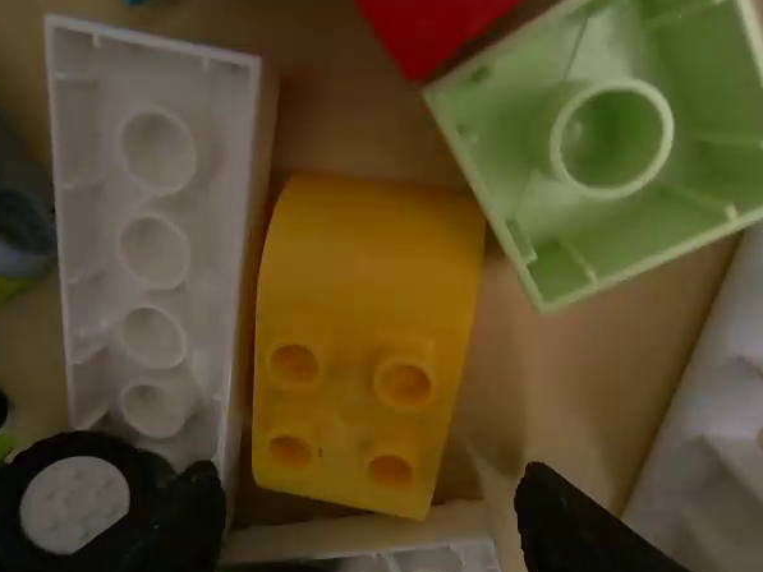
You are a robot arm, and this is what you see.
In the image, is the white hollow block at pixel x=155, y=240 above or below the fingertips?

Above

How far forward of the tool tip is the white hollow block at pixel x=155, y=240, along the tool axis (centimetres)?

0.8

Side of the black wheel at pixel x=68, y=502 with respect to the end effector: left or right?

left

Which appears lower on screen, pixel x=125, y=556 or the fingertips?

Pixel x=125, y=556

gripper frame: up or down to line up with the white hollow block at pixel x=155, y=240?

up

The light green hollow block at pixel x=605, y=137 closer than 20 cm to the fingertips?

Yep

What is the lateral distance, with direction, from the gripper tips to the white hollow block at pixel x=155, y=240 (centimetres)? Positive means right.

-3.5

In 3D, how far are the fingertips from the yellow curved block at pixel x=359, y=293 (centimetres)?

4.4

